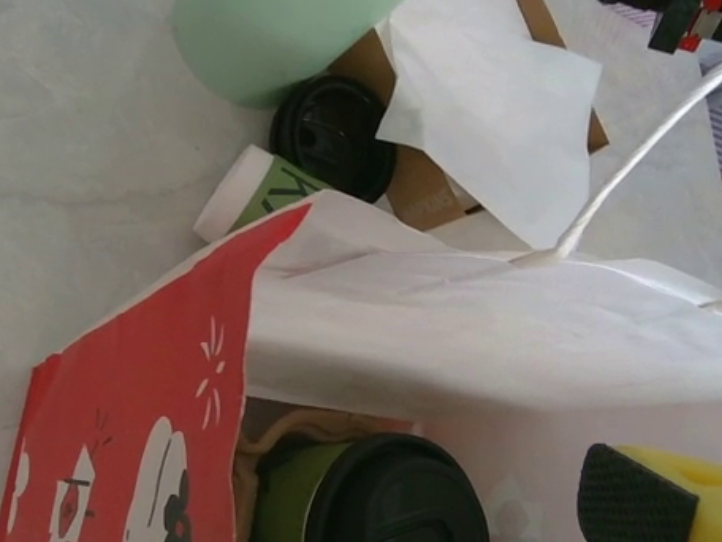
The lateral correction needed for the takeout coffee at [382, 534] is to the right.
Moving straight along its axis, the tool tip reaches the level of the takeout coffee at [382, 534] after 10.4 centimetres.
